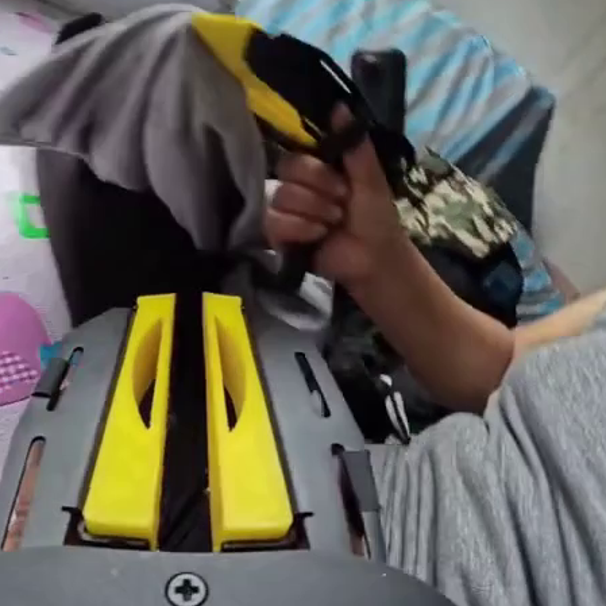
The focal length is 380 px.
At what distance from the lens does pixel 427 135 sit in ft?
3.98

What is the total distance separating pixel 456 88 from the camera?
3.691 feet

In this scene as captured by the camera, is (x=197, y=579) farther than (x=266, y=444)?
No

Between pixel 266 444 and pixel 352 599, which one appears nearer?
pixel 352 599

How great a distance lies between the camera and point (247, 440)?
3.03 inches

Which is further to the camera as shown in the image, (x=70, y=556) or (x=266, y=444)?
(x=266, y=444)

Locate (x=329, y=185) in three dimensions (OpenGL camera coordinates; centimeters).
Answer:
(1.8, 6.9, -22.5)

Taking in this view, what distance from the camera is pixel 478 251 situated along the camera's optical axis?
3.863ft

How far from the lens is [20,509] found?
1.97 inches

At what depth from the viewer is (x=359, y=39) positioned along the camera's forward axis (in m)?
1.14

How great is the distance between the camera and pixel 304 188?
22.4 cm

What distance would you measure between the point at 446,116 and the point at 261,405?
1357mm

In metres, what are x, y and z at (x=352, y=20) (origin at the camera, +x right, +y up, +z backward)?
(0.241, 0.945, -1.119)

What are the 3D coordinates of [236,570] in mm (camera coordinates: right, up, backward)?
(-7, -40, -49)

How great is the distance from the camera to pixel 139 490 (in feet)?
0.20

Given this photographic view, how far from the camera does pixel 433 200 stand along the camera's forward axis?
1.24 metres

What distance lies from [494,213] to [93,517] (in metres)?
1.37

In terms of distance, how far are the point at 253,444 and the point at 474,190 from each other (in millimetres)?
1350

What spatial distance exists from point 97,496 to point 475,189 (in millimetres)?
1385

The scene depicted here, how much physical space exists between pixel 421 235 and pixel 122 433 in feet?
4.12
